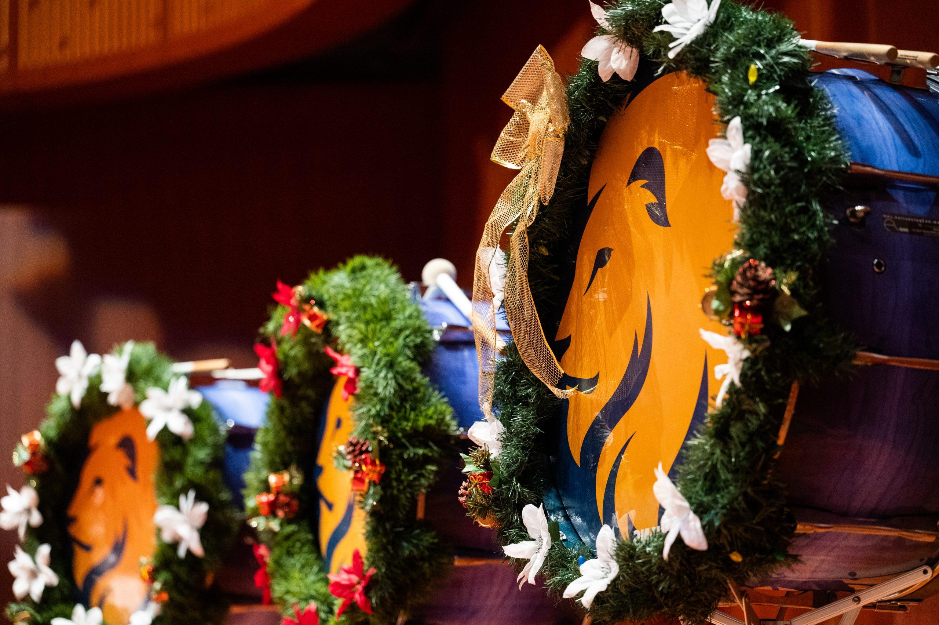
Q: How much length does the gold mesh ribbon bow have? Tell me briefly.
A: That's around 0.39 metres.
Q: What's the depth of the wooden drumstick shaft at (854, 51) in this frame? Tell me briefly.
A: It's roughly 1.22 metres from the lens.
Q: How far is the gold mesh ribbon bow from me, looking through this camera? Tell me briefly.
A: Depth: 1.33 metres.
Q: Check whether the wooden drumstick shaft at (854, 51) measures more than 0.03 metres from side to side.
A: no
